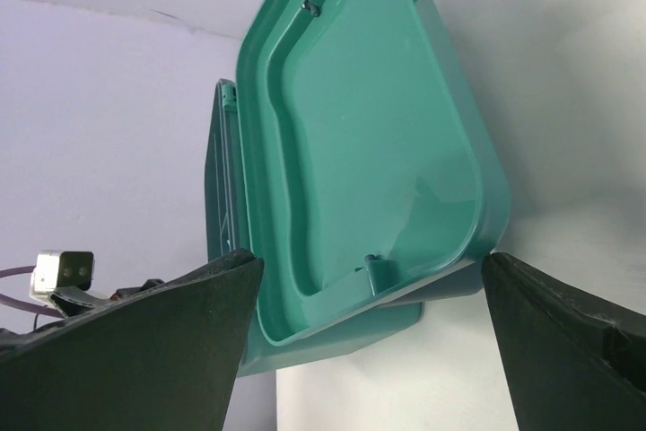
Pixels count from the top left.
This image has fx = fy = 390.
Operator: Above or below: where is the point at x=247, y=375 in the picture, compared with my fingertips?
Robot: Below.
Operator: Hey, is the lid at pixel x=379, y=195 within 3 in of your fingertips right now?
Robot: Yes.
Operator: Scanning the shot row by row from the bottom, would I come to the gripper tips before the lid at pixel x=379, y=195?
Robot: Yes.
